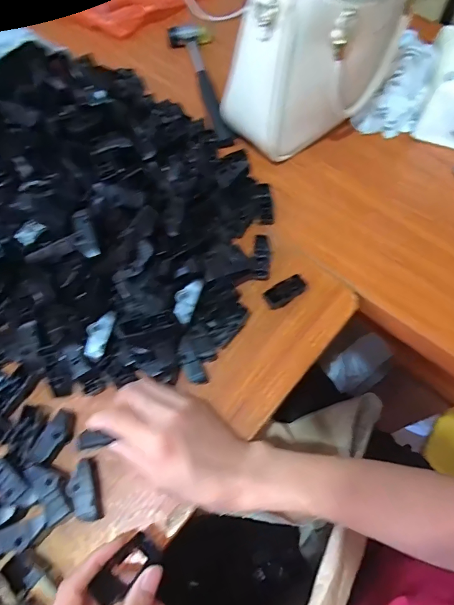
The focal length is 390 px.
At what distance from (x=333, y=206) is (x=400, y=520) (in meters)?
0.32

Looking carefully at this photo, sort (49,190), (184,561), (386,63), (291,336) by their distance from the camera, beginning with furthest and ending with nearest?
(184,561), (386,63), (291,336), (49,190)

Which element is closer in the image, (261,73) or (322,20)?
(322,20)

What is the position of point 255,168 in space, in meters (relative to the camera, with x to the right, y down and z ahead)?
(0.035, -0.163, 0.479)

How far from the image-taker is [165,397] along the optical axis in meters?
0.30

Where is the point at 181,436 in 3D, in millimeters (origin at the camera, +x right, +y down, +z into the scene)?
(-33, 96, 283)

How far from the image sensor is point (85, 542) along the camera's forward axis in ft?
1.01

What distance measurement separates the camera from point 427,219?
0.46 meters

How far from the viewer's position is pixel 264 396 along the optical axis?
35.7 centimetres

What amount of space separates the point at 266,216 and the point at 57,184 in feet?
0.70

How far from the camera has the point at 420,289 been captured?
0.41 m

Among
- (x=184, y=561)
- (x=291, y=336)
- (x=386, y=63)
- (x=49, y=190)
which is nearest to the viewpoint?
(x=49, y=190)

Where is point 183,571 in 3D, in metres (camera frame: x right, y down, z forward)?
(-0.063, 0.391, 0.574)

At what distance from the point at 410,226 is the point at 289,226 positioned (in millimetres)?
142

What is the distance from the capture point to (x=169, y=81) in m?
0.54

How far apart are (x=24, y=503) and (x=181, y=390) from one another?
0.478 feet

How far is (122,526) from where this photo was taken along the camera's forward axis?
0.31 m

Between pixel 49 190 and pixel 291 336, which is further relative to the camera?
pixel 291 336

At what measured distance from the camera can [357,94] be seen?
1.491 ft

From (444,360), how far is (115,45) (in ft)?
1.94

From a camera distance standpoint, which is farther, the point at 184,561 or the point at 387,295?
the point at 184,561

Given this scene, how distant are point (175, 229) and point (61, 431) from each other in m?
0.20

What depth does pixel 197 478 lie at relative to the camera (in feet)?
0.92
